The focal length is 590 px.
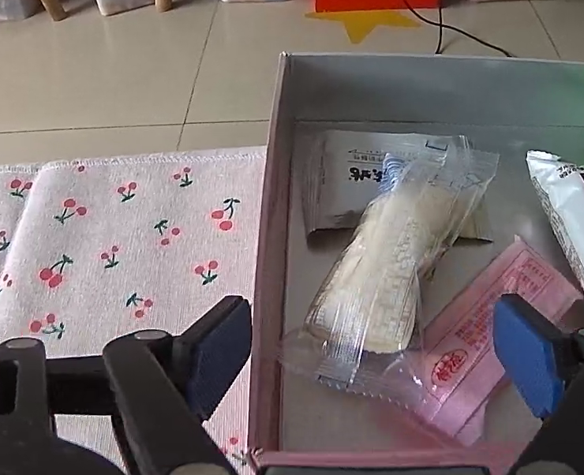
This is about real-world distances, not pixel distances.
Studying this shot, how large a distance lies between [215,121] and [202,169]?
0.537 m

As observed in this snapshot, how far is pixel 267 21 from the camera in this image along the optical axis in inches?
37.56

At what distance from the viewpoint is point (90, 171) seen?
0.299m

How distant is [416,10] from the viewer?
948 mm

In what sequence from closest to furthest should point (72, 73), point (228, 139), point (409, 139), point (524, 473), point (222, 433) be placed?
point (524, 473)
point (222, 433)
point (409, 139)
point (228, 139)
point (72, 73)

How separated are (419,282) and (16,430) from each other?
0.155 meters

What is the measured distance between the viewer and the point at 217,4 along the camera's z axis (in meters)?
1.003

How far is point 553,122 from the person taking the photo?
296 millimetres

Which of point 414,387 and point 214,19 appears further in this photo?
point 214,19

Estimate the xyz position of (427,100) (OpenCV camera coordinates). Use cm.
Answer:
(6.9, -7.0, 29.1)

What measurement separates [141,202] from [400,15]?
794mm

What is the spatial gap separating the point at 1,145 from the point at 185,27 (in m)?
0.377

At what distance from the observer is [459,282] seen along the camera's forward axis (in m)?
0.241

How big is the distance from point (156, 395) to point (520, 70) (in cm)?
26.0

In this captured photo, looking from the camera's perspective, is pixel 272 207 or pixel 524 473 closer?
pixel 524 473

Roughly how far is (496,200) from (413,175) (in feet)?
0.200

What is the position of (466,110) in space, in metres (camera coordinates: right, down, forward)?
(0.091, -0.066, 0.294)

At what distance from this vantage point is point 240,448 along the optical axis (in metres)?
0.208

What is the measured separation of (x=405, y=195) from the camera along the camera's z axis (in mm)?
227

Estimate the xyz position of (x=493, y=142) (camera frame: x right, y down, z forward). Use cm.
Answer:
(10.6, -4.9, 29.4)

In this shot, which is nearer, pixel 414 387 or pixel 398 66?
pixel 414 387

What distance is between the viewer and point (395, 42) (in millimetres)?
897

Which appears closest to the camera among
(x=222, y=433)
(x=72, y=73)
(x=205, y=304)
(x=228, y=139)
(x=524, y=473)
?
(x=524, y=473)
